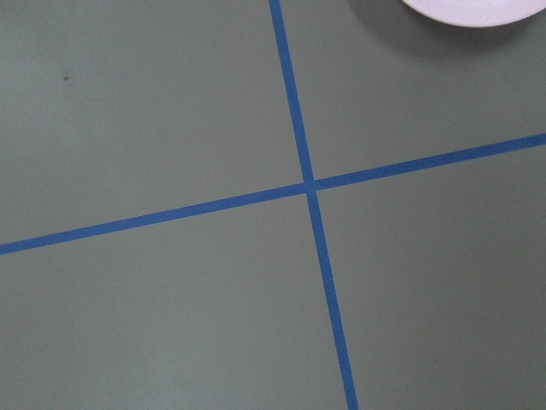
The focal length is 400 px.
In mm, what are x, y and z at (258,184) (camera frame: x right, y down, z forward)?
(-15, -22, 406)

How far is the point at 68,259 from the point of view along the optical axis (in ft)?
1.392

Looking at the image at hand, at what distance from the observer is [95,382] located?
422 millimetres

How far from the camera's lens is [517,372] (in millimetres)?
383

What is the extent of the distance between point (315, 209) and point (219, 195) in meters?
0.099

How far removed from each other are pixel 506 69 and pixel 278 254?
0.937ft

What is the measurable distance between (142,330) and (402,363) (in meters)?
0.268

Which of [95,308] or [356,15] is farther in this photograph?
[95,308]

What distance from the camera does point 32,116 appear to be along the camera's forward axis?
1.405ft

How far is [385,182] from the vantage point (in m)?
0.394

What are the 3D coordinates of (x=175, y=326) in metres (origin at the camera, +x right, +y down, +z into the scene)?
(-0.102, 0.125, 0.414)

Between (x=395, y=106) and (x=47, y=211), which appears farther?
(x=47, y=211)

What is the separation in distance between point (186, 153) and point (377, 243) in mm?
216

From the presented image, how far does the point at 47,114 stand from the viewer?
0.427 meters

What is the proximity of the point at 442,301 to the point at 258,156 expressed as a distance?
0.233m

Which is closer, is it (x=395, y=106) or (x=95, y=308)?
(x=395, y=106)

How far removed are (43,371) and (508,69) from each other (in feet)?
1.871

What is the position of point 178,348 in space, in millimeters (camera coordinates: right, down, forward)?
(-98, 147, 413)

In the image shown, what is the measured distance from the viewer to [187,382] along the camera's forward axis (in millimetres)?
413

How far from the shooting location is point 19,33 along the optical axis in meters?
0.430

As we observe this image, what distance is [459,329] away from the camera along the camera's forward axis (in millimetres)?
388
